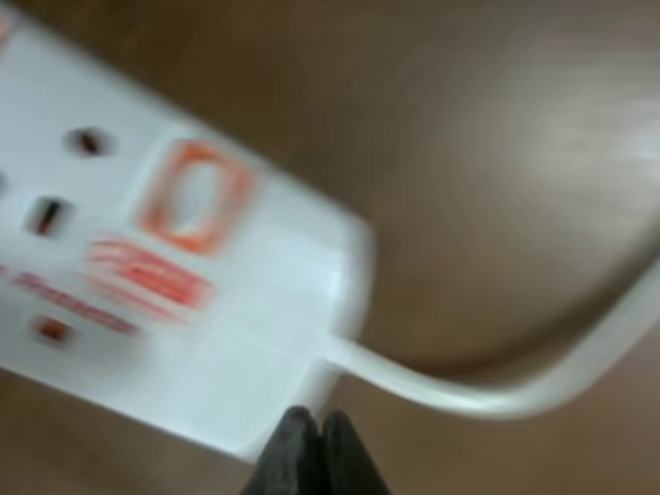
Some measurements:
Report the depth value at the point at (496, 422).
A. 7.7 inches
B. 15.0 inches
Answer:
A
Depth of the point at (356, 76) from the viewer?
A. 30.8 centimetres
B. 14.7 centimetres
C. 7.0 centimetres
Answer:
B
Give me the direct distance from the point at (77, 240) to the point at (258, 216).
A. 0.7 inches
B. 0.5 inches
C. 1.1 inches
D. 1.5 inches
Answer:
D
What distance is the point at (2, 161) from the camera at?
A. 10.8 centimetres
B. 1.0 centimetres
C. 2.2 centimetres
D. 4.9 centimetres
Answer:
A
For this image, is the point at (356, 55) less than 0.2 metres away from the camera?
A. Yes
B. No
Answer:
A
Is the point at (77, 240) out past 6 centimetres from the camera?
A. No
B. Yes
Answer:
B
